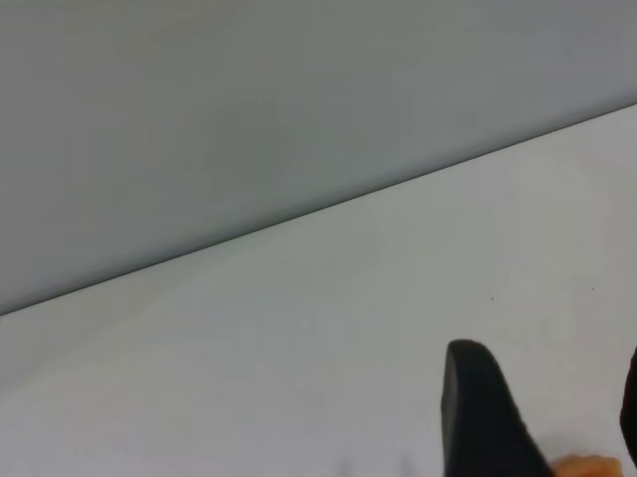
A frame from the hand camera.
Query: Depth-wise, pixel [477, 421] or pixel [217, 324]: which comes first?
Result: pixel [477, 421]
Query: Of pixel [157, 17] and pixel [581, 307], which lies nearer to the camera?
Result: pixel [157, 17]
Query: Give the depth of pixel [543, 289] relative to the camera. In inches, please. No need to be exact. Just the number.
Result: 18
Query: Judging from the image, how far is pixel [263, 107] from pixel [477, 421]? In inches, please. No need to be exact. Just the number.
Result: 14
